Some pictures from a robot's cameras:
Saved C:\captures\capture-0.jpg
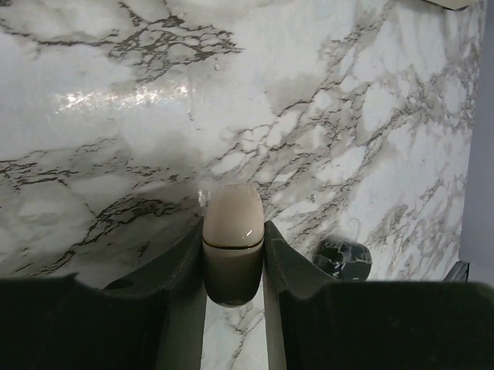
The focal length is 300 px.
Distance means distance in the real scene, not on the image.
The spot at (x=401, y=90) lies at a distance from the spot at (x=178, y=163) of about 27 cm.
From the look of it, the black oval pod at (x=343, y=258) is 23 cm from the camera.
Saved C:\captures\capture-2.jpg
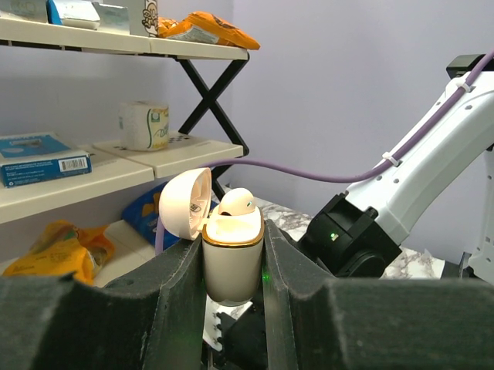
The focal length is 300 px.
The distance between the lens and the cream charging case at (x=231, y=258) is 10 cm.
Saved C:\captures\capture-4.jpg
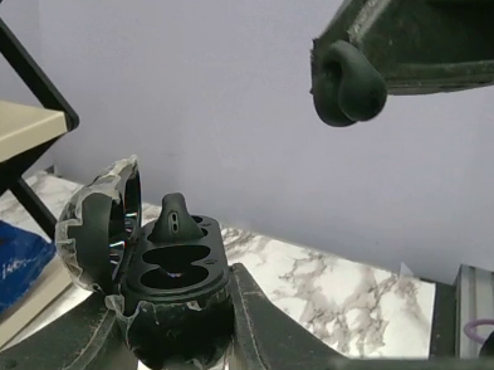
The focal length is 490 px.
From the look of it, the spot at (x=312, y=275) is 70 cm from the camera.
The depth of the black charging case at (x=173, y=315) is 10 cm.
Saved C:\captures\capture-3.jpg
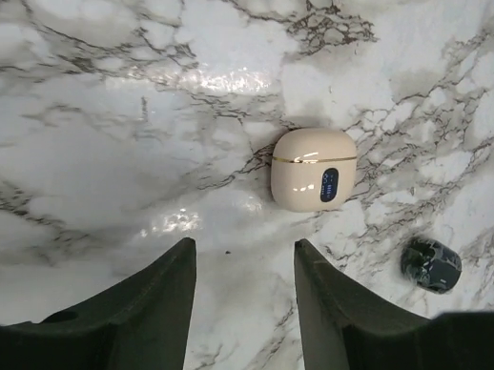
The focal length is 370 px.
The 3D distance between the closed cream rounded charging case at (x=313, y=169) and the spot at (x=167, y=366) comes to 12 cm.
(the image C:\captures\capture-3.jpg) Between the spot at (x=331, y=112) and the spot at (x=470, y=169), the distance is 19 cm.
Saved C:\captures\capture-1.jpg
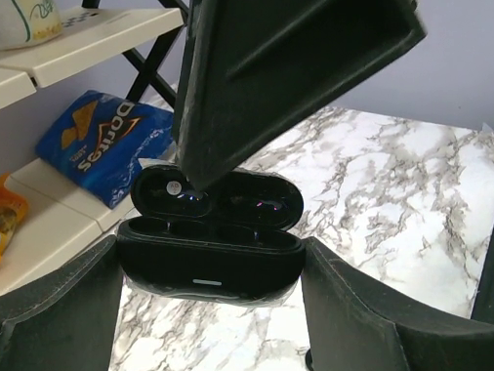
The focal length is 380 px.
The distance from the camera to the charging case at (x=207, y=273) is 13 cm.
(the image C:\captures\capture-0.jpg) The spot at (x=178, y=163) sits 15 cm from the camera.
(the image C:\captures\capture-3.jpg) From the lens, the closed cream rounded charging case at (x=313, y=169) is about 19 cm away.
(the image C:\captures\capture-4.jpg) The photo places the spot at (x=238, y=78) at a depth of 75 cm.
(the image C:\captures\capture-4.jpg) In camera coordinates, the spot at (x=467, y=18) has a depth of 16 cm.
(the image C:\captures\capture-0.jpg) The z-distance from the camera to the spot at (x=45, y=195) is 11 cm.
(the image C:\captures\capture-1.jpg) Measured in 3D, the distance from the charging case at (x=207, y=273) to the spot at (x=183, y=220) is 2 cm.
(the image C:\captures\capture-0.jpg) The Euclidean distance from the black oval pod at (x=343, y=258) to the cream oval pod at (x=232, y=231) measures 15 cm.
